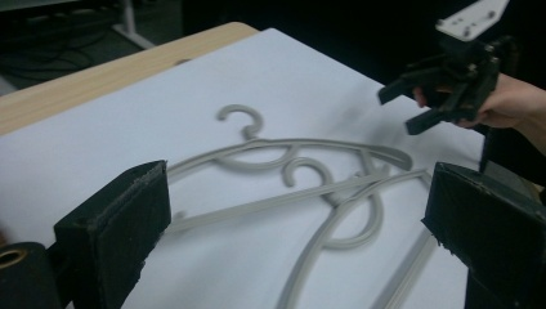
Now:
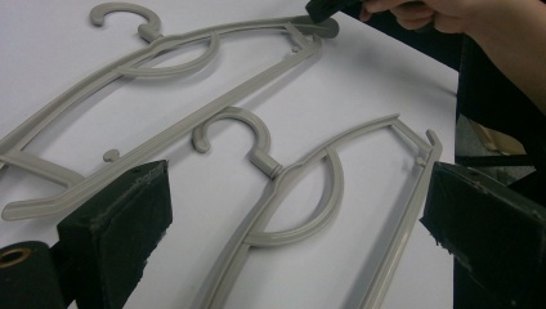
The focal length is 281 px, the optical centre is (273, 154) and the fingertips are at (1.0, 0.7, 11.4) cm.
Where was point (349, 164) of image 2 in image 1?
[388, 202]
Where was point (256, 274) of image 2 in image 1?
[324, 267]
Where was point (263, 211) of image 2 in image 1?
[331, 225]
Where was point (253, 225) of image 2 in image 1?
[324, 233]
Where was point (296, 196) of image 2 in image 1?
[351, 219]
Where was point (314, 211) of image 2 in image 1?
[363, 231]
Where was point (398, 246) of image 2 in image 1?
[421, 258]
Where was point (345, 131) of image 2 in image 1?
[386, 178]
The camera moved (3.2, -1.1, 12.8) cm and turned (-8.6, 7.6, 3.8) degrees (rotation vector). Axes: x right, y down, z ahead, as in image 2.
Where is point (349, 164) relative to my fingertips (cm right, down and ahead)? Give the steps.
In image 1: (388, 202)
Lens distortion: small, but there's too little parallax to triangulate reliably
Depth ≈ 26.1 cm
Right of the camera = (x - centre x) * depth / focal length = (349 - 273) * 26.1 / 281 = 7.1 cm
Down from the camera = (y - centre y) * depth / focal length = (164 - 154) * 26.1 / 281 = 0.9 cm
From the fingertips = (right, down, depth) - fingertips = (7.1, 0.9, 26.1) - (1.0, 0.7, 11.4) = (6.1, 0.2, 14.7) cm
Between the fingers? no
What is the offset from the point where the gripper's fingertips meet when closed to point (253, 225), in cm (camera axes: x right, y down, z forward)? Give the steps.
In image 1: (324, 233)
Lens distortion: small
Corrected for the turn = (324, 233) rotated by (8.6, -7.6, -3.8) degrees = (289, 186)
Shift in y = 186 - 225 = -39 px
Pixels from centre = 186 - 154 = 32 px
Depth = (focal length * move down - pixels from centre * move ahead) / shift = (281 * (-1.1) - 32 * 12.8) / (-39) = (-309.1 - 409.6) / (-39) = -718.7 / (-39) = 18.4 cm
Right of the camera = (x - centre x) * depth / focal length = (253 - 273) * 18.4 / 281 = -1.3 cm
Down from the camera = (y - centre y) * depth / focal length = (225 - 154) * 18.4 / 281 = 4.6 cm
From the fingertips = (right, down, depth) - fingertips = (-1.3, 4.6, 18.4) - (1.0, 0.7, 11.4) = (-2.3, 3.9, 7.0) cm
Between the fingers? no
